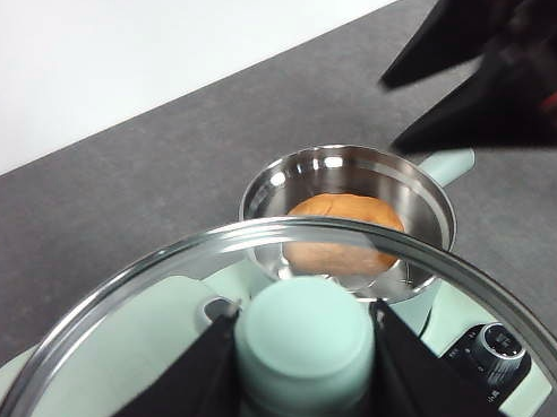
> The spot at pixel (41, 376) — depth? Use cm. Answer in JSON.
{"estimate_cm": 14.6}
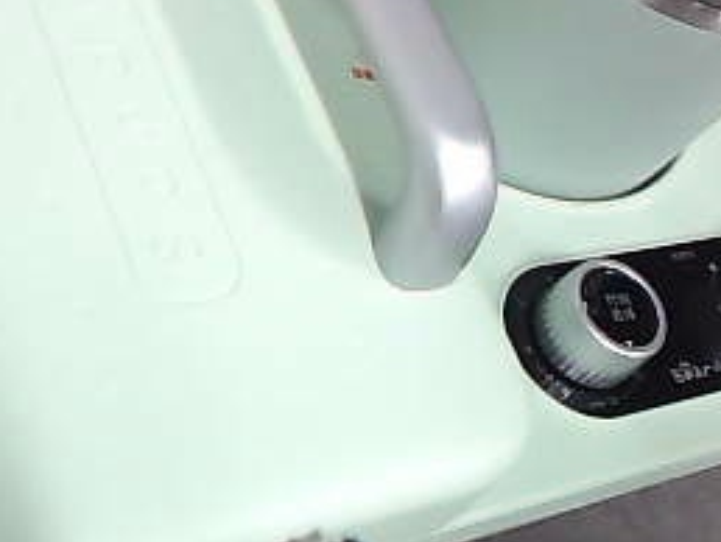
> The curved silver handle at pixel (367, 29) — depth? Use cm. Answer in JSON.
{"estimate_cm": 30.1}
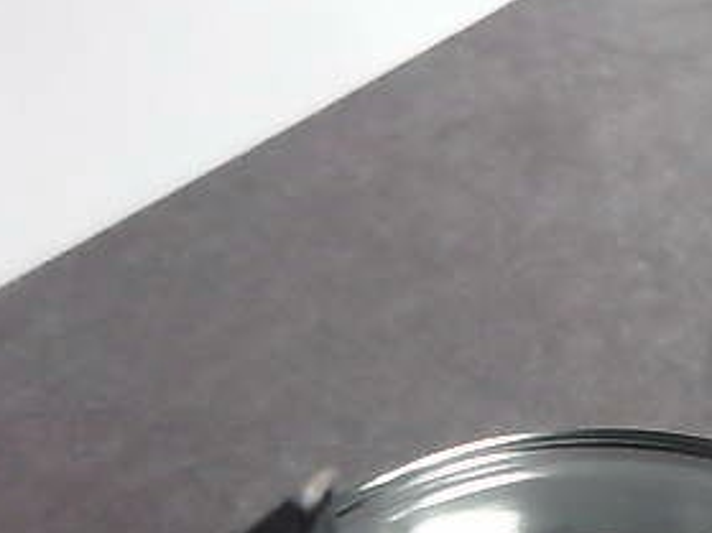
> The spot at pixel (570, 483) — depth? Use cm. Answer in JSON.
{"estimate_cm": 23.4}
